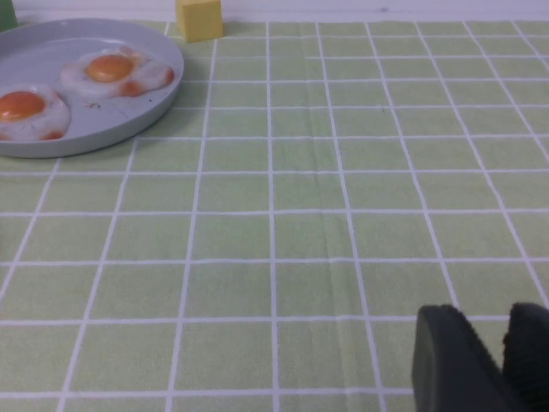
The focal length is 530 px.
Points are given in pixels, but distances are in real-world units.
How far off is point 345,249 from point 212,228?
3.14 inches

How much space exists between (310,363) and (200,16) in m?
0.346

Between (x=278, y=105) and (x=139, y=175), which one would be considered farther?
(x=278, y=105)

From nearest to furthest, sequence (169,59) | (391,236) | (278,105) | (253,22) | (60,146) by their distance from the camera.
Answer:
(391,236), (60,146), (278,105), (169,59), (253,22)

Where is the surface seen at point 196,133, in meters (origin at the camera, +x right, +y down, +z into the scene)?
(-0.057, -0.053, 0.389)

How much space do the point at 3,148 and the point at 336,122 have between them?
23.1cm

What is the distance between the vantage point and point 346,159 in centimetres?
36.9

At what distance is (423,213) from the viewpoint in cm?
33.2

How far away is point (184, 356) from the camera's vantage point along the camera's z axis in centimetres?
25.6

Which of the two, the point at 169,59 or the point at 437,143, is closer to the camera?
the point at 437,143

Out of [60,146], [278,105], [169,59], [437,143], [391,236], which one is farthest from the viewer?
[169,59]

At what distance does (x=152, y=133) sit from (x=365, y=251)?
0.593ft

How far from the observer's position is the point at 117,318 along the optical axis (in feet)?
0.890

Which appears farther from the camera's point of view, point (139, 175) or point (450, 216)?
point (139, 175)

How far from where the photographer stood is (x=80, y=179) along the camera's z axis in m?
0.350

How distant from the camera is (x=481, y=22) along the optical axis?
0.533 m

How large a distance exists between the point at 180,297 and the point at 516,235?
0.654ft

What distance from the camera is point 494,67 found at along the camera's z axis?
0.468 metres

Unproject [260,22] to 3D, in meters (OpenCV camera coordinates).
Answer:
(-0.013, -0.180, 0.528)

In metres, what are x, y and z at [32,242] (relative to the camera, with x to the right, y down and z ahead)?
(-0.140, 0.021, 0.308)

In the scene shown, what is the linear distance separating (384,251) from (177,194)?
13.4 centimetres

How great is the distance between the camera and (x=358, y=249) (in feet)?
1.010

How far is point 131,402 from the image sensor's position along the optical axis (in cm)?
23.8
